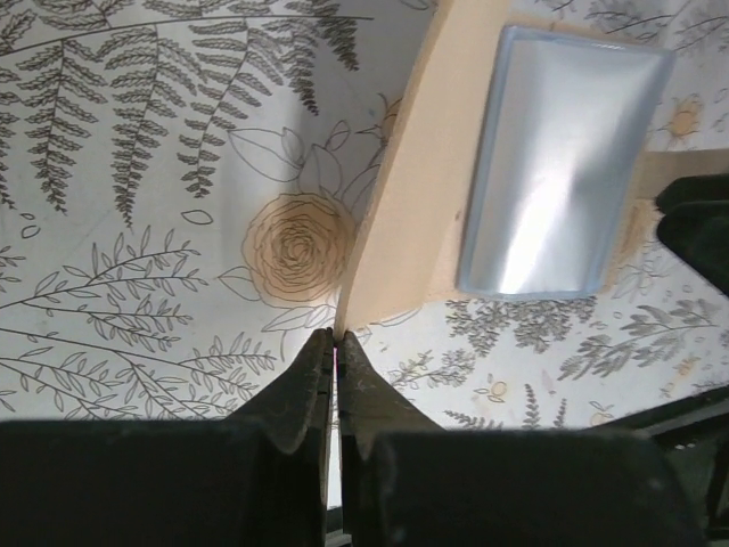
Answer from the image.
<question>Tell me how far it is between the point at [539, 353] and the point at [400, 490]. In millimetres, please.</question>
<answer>212 millimetres.</answer>
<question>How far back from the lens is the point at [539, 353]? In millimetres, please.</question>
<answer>227 millimetres.</answer>
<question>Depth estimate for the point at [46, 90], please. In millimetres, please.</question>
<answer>126 millimetres.</answer>
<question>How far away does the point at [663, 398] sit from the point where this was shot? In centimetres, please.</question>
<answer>27.7 centimetres.</answer>
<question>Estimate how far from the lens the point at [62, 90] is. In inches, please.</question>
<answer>5.0 inches.</answer>
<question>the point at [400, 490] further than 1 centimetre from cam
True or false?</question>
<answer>True.</answer>
